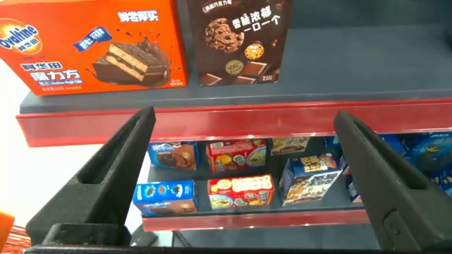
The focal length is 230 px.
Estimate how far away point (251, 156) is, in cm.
48.3
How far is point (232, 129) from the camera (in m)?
0.21
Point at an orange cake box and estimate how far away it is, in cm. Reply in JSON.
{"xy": [92, 46], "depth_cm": 18.0}
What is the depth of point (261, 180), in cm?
43.5
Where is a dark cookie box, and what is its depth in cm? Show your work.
Position in the image: (240, 39)
Opposite edges: (194, 43), (284, 43)
Span in the image = 284 - 194 = 90 px
Real span ~ 7.0 cm
Distance = focal length * real span / span in the image = 230 * 7.0 / 90 = 17.9 cm
